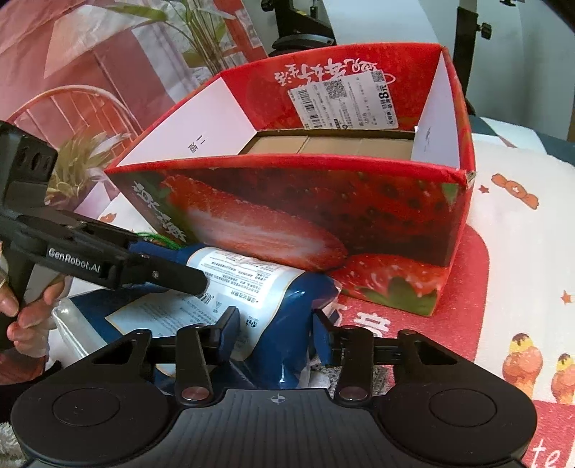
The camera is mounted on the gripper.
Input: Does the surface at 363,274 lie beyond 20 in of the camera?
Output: No.
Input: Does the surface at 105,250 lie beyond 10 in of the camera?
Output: No.
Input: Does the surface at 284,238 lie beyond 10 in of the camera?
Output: No.
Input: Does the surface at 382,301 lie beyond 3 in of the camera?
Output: Yes.
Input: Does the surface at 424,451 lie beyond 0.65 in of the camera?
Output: Yes.
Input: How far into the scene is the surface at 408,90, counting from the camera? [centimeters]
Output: Along the camera's viewing axis, the surface at 408,90 is 23.1 cm out.
